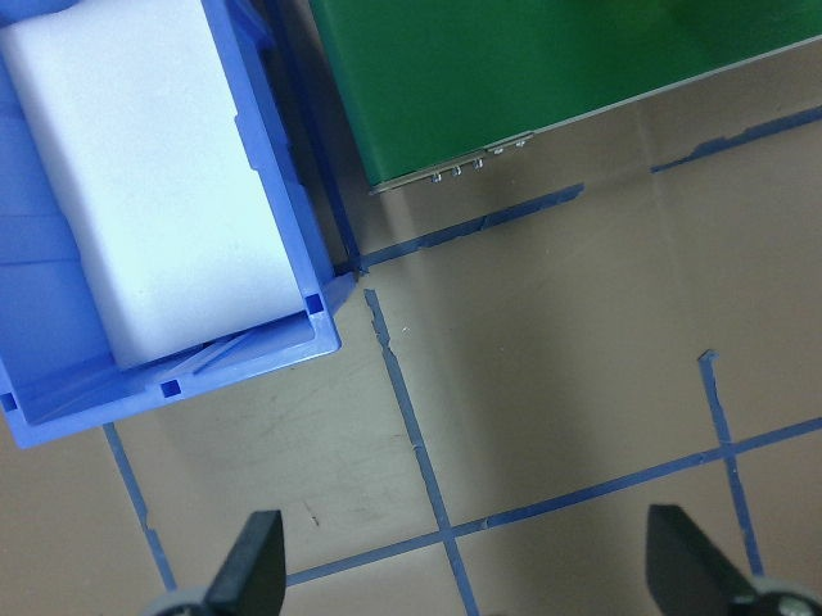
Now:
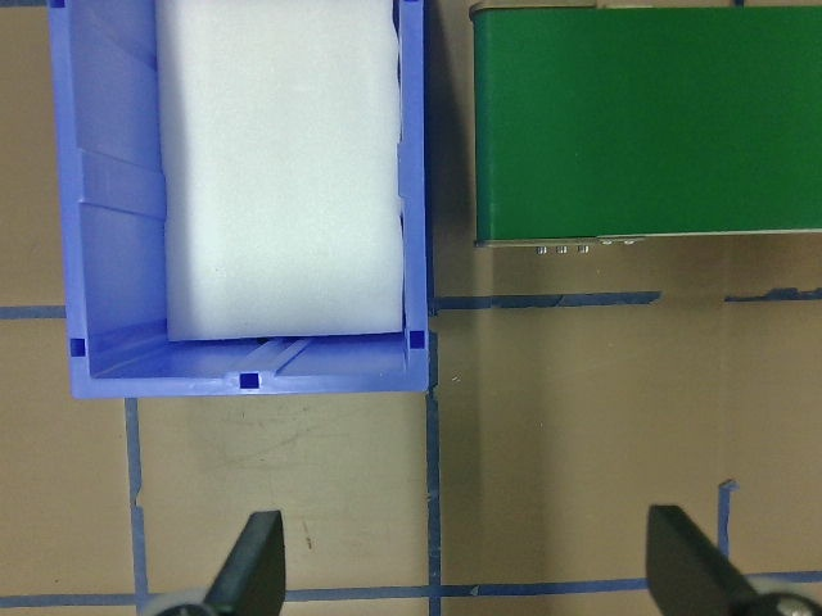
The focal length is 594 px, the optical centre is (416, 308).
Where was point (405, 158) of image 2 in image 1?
[246, 129]
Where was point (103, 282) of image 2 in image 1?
[20, 334]
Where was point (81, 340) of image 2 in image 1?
[9, 394]
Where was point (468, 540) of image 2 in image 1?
[465, 479]
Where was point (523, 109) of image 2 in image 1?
[370, 43]
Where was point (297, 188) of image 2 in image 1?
[189, 190]
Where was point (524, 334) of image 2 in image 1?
[458, 265]
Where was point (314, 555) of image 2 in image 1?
[325, 530]
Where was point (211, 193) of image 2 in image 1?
[112, 219]
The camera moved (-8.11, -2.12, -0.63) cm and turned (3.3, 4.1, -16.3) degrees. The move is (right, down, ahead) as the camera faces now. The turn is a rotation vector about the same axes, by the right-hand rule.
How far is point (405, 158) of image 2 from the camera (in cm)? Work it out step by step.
Match in image 1: (246, 129)
Lens distortion: small
With the camera's turn undone = (246, 129) rotated by (-3.3, -4.1, 16.3) degrees = (256, 116)
Parallax in x = 256 − 405 = -149 px
Pixels from centre = 256 − 416 = -160 px
Depth = (focal length × move right − pixels from centre × move ahead) / parallax = (594 × (-8.11) − (-160) × (-0.63)) / (-149) = (-4817.34 − 100.8) / (-149) = -4918.14 / (-149) = 33.0 cm
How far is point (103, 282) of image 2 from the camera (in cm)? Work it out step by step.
Match in image 1: (20, 334)
Lens distortion: small
With the camera's turn undone = (20, 334) rotated by (-3.3, -4.1, 16.3) degrees = (-39, 246)
Parallax in x = -39 − 103 = -142 px
Pixels from centre = -39 − 416 = -455 px
Depth = (focal length × move right − pixels from centre × move ahead) / parallax = (594 × (-8.11) − (-455) × (-0.63)) / (-142) = (-4817.34 − 286.65) / (-142) = -5103.99 / (-142) = 35.9 cm
